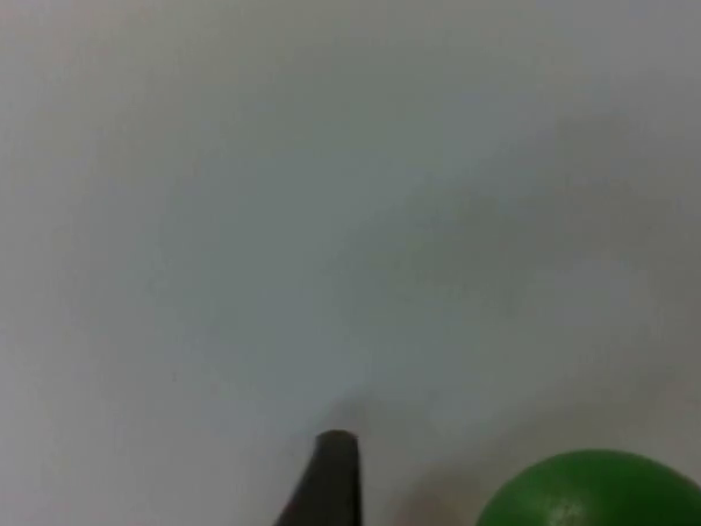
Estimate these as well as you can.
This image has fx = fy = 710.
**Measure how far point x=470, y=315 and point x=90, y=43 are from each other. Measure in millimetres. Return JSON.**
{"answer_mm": 111}

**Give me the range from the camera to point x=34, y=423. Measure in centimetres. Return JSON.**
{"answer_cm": 13.7}

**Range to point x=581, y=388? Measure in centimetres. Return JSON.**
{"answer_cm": 14.0}

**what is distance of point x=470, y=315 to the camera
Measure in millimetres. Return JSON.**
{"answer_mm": 146}

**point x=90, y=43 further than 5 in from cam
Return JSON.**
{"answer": true}

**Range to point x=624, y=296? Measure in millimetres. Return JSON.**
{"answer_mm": 148}

